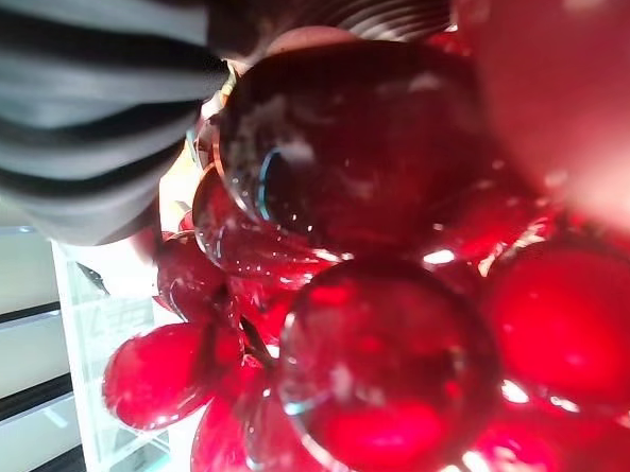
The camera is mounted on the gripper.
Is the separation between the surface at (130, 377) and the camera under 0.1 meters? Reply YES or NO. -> YES
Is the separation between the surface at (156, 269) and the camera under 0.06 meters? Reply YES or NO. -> NO
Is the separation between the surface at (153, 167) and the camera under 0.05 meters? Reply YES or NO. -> NO
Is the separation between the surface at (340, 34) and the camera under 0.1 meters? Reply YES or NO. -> YES
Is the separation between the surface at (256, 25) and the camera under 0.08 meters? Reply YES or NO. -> YES
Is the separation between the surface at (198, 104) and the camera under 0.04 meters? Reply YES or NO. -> NO
